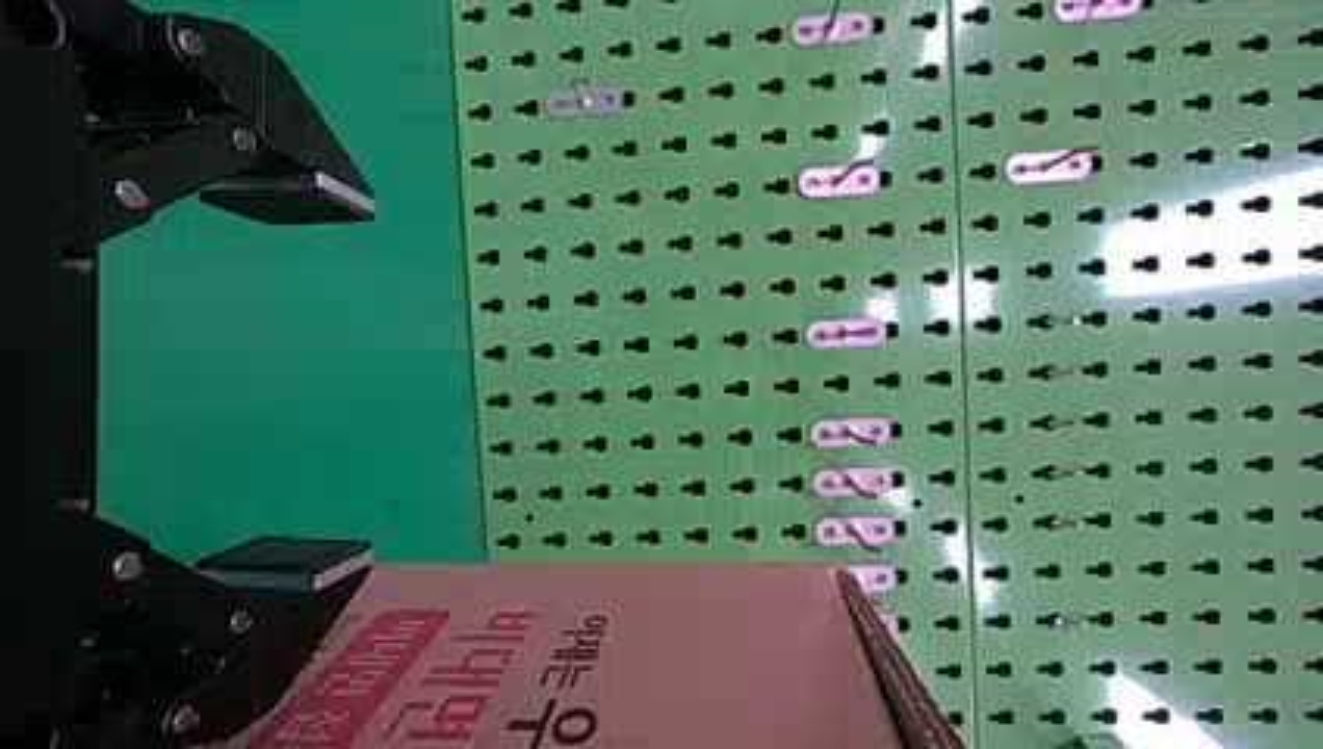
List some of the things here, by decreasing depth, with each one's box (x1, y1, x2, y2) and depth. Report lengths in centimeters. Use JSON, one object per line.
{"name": "green pegboard", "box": [103, 0, 484, 562], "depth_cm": 73.7}
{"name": "pink pegboard hook", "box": [849, 565, 899, 596], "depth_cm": 69.4}
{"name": "pink pegboard hook", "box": [814, 518, 896, 552], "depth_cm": 69.0}
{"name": "pink pegboard hook", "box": [811, 468, 899, 499], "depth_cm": 69.0}
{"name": "green pegboard", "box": [456, 0, 970, 721], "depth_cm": 68.7}
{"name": "pink pegboard hook", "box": [811, 418, 896, 449], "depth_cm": 68.6}
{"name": "pink pegboard hook", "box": [805, 318, 889, 350], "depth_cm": 67.8}
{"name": "metal pegboard hook", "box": [1045, 612, 1092, 630], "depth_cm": 67.7}
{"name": "pink pegboard hook", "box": [799, 159, 883, 200], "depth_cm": 66.5}
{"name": "pink pegboard hook", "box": [1005, 147, 1098, 187], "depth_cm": 64.7}
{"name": "green pegboard", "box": [955, 0, 1323, 749], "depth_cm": 64.1}

